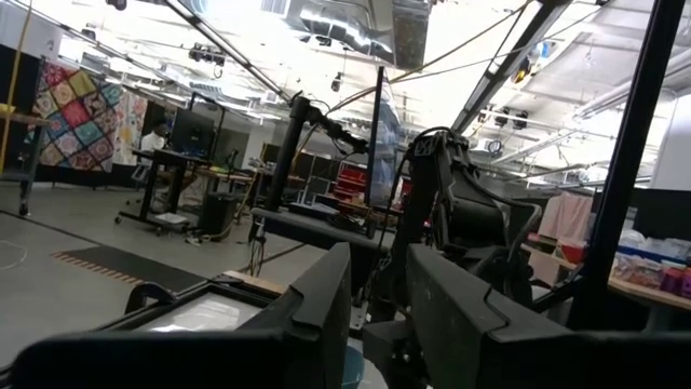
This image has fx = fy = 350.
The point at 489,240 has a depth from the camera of 1.2 feet.
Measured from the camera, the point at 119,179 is 18.3 feet away.
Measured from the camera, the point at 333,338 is 0.2 feet away.
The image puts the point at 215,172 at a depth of 15.1 feet.
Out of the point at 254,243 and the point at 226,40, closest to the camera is the point at 254,243.
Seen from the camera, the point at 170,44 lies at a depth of 17.3 feet.
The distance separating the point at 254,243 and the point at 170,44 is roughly 17.3 feet.
